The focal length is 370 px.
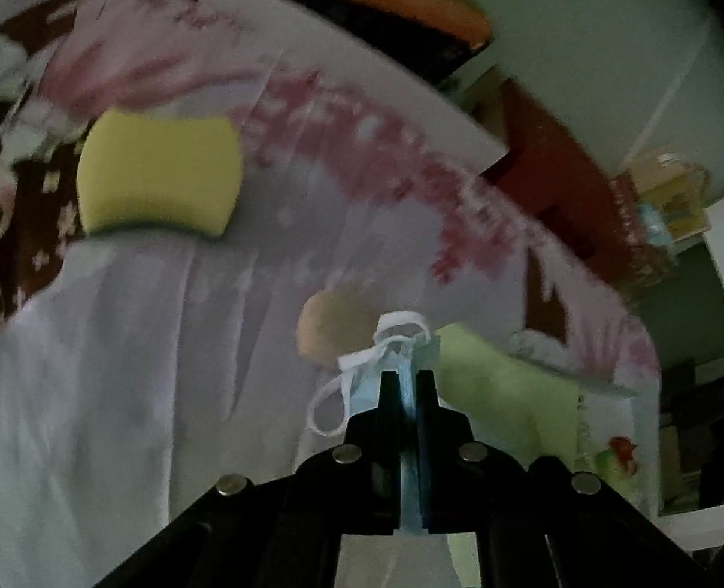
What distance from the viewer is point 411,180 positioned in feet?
1.065

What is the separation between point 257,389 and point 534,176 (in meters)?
0.449

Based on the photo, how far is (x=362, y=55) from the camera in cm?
32.3

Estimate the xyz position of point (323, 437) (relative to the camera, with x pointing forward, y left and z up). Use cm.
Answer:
(19.5, 2.3, -8.0)

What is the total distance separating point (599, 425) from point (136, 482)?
43.8 centimetres

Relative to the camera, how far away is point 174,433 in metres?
0.155

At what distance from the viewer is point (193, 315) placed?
7.19 inches

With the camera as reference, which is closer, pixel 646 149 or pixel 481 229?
pixel 481 229

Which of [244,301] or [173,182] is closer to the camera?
[173,182]

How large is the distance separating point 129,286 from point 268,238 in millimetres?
93

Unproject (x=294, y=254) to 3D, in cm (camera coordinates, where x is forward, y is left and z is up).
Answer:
(23.2, 4.3, 2.5)

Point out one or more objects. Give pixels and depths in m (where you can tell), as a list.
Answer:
- floral bedsheet [103, 384]: 0.144 m
- round peach puff [332, 325]: 0.215 m
- light blue face mask [408, 450]
- yellow sponge [157, 175]: 0.165 m

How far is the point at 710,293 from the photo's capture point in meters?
0.876

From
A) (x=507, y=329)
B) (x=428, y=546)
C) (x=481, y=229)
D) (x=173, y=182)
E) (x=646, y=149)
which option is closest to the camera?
(x=173, y=182)

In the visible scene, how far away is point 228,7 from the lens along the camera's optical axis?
287 millimetres

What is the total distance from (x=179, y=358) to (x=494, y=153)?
0.387 m

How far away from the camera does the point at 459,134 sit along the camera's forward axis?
38.0 centimetres

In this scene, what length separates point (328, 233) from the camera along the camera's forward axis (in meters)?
0.252
